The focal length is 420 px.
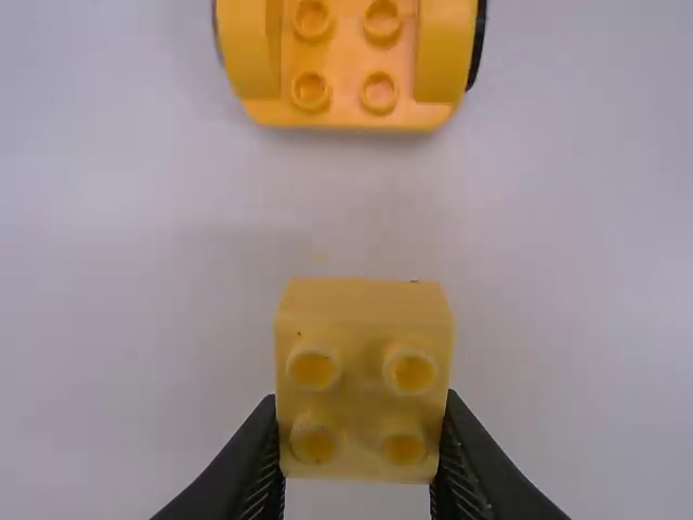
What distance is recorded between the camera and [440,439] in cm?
7.9

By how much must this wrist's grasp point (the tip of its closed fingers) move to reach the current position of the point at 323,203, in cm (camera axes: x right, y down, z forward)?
(-1.0, -5.3, 3.1)

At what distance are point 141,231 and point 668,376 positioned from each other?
6.57 inches

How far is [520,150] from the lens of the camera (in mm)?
120

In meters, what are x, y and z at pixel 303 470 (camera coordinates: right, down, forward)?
(-0.010, 0.041, 0.083)

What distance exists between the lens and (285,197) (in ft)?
0.416

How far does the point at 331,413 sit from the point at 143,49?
0.117 meters

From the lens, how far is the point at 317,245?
0.420 ft

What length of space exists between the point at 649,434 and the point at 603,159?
0.085 meters

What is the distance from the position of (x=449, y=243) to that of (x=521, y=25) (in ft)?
0.206

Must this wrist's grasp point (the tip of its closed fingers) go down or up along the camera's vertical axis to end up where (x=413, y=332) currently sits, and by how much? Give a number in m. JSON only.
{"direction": "up", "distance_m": 0.022}

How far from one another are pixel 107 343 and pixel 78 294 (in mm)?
19

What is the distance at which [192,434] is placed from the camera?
0.140 meters

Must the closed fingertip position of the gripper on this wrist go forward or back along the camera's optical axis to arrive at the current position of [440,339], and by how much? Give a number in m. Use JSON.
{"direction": "back", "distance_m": 0.018}

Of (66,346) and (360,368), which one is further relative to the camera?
(66,346)

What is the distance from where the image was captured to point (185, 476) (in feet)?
0.468

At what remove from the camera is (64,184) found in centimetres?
13.2

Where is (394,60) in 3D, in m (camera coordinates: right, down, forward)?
(0.009, -0.047, 0.098)

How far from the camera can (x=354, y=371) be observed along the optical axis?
0.078 meters

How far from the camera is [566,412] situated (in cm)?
12.9

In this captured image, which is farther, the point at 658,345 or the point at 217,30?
the point at 658,345

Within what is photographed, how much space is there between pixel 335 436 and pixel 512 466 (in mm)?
33

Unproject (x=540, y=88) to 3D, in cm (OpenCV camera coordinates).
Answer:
(5.2, -4.9, 11.7)

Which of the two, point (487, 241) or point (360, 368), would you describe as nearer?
point (360, 368)

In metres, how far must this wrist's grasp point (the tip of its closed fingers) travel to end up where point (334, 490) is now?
0.060
